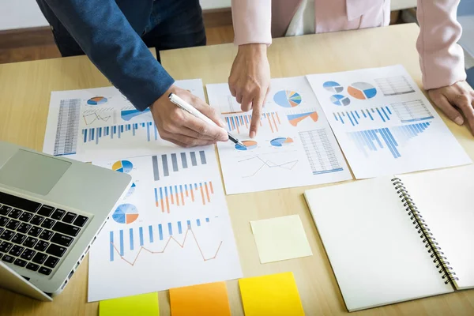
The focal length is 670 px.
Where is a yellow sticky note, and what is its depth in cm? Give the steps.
Pixel: (280, 238)
Edge pixels: (253, 235), (308, 242)
Size in the image = √((308 − 253)² + (242 − 235)²) = 55 px
True size ≈ 8.3 cm
Depth = focal length × true size ÷ size in the image = 670 × 8.3 ÷ 55 = 101.1 cm
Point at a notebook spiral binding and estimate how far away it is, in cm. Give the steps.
Pixel: (425, 233)
Edge pixels: (394, 178), (453, 284)
Size in the image = √((453 − 394)² + (284 − 178)²) = 121 px
True size ≈ 18.0 cm
Depth = focal length × true size ÷ size in the image = 670 × 18.0 ÷ 121 = 99.7 cm
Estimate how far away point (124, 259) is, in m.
0.993
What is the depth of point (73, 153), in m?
1.146
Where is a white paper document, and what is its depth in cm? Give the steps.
Pixel: (385, 122)
Edge pixels: (308, 75), (466, 163)
Size in the image = √((466 − 308)² + (163 − 75)²) = 181 px
True size ≈ 32.1 cm
Depth = focal length × true size ÷ size in the image = 670 × 32.1 ÷ 181 = 118.8 cm
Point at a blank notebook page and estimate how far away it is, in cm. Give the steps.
Pixel: (373, 245)
Edge pixels: (329, 186), (412, 299)
Size in the image = √((412 − 329)² + (299 − 186)²) = 140 px
True size ≈ 20.8 cm
Depth = focal length × true size ÷ size in the image = 670 × 20.8 ÷ 140 = 99.5 cm
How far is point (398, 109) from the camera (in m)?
1.225
